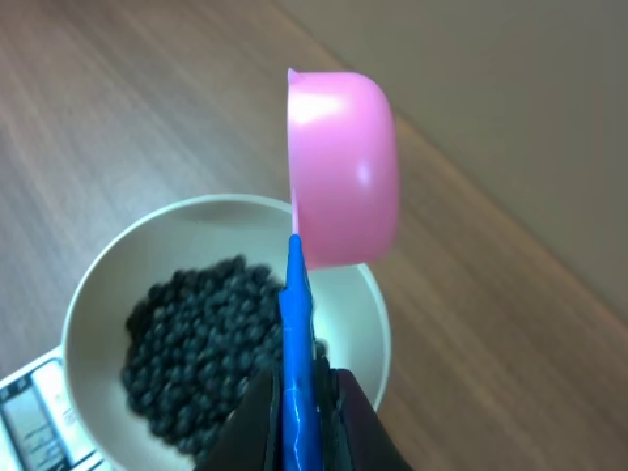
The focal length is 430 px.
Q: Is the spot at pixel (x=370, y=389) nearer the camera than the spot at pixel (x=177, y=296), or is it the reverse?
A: spot at pixel (x=370, y=389)
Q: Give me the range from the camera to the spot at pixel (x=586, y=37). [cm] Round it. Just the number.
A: 33
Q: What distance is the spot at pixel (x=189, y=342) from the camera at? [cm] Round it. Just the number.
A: 26
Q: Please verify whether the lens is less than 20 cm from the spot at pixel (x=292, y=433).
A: Yes.
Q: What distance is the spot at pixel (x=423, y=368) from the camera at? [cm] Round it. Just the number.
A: 33
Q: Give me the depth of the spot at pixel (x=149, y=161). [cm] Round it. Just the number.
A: 40
